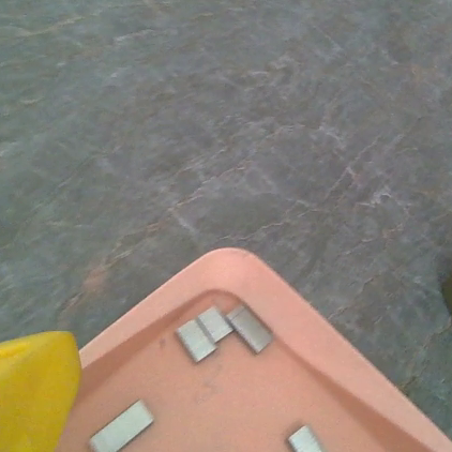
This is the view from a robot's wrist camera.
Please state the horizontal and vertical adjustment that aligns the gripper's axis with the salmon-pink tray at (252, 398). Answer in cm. You'd move 1.6 cm left and 11.6 cm down.
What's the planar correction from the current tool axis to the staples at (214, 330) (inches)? Move the gripper 1.5 in left and 3.6 in down.
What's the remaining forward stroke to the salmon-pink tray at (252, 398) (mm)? Still 80 mm.
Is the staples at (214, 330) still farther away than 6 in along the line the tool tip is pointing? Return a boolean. false
